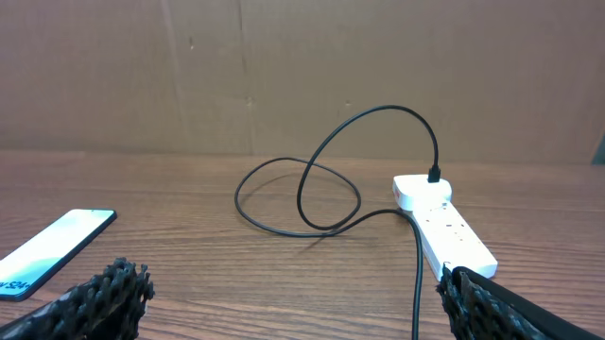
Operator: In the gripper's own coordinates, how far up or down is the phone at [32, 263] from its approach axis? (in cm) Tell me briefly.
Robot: Move 17.7 centimetres down.
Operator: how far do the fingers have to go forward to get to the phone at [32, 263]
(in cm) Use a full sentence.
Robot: Moving straight along its axis, the tool tip reaches the level of the phone at [32, 263] after 20.1 centimetres.
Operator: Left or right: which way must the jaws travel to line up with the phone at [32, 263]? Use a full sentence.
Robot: The side of the gripper that the phone at [32, 263] is on is the left.
